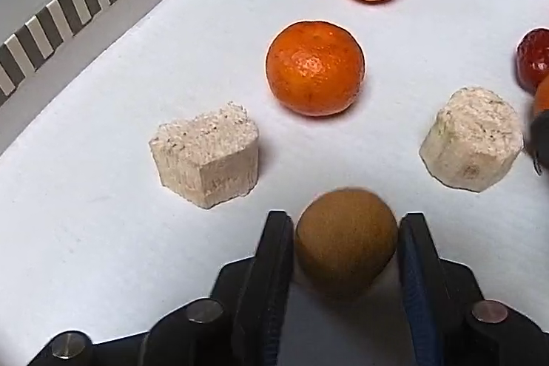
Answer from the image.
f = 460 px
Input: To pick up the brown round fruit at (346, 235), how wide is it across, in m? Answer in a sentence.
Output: Measured across, the brown round fruit at (346, 235) comes to 0.027 meters.
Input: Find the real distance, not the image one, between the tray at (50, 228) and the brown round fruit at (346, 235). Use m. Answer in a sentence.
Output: From the tray at (50, 228) to the brown round fruit at (346, 235) it is 0.097 meters.
